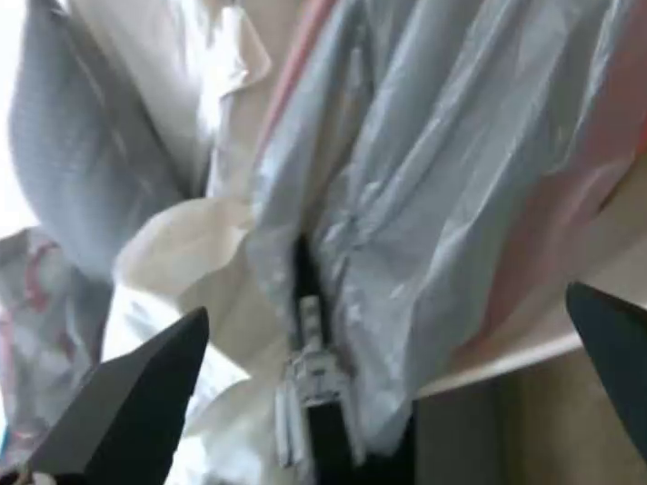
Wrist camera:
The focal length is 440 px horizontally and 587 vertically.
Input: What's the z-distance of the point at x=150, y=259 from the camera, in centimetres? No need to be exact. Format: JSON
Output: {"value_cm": 44}
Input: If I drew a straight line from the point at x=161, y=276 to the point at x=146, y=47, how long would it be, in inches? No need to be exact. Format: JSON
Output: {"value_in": 15}
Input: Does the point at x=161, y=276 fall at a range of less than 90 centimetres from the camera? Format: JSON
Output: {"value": true}
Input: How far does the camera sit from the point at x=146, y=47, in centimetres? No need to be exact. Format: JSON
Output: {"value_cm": 70}
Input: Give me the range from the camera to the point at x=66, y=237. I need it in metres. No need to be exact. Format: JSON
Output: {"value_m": 0.74}
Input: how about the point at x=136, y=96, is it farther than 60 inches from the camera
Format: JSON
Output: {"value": false}
